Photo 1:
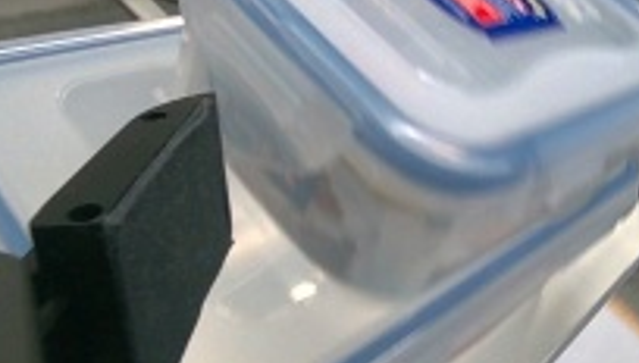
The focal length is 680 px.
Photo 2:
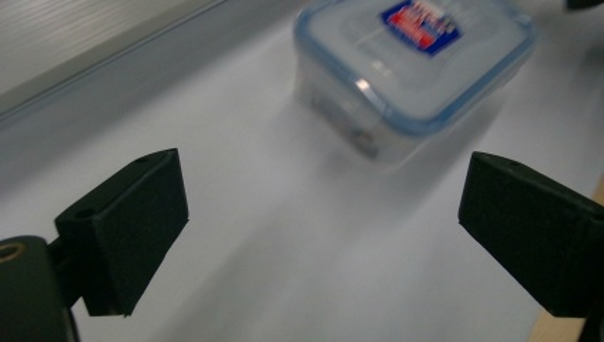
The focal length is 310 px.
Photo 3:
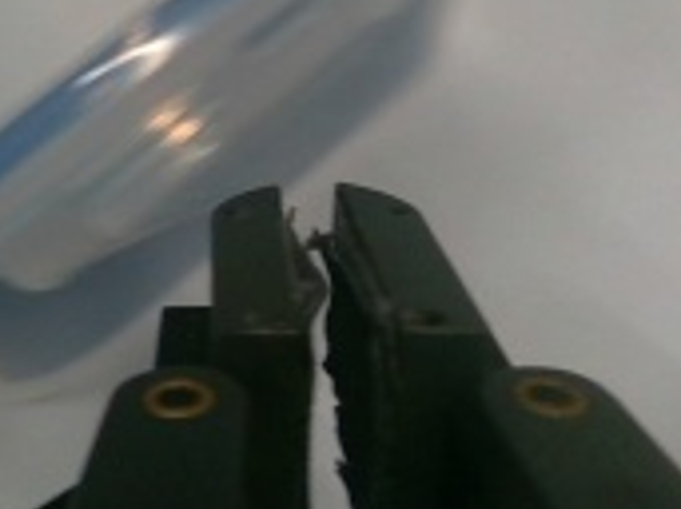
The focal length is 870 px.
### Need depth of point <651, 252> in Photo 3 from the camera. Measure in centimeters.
15.4

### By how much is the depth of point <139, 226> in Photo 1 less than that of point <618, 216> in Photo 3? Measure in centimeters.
7.3

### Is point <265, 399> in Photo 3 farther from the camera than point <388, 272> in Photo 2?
no

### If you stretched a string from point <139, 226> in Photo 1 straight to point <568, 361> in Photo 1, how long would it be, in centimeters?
48.2

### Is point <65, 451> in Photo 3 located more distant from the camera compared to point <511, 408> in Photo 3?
yes

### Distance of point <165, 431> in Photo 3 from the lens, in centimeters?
6.4

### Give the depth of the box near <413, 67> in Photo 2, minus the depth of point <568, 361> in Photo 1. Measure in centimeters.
-35.2

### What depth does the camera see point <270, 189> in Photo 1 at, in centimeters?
17.1

